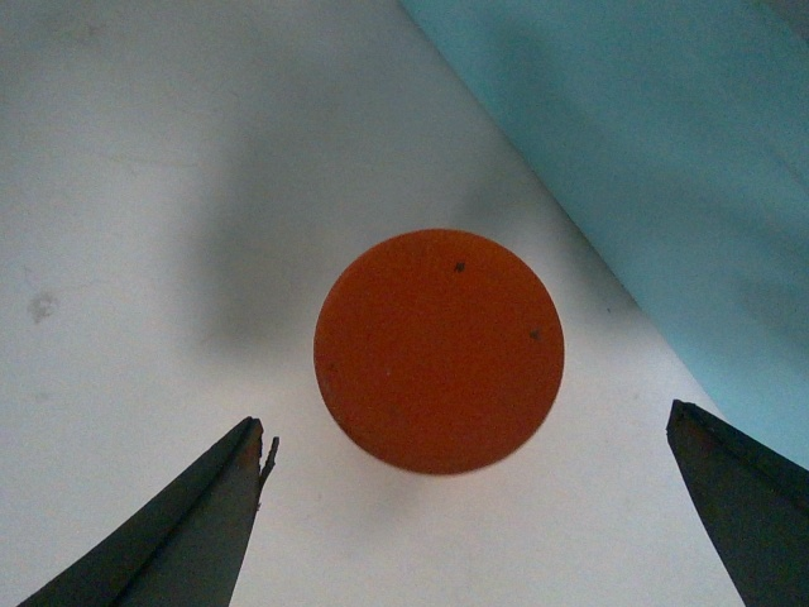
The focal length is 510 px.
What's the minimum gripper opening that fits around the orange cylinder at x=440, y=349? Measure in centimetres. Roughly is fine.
4
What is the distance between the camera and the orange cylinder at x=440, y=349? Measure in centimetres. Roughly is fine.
9
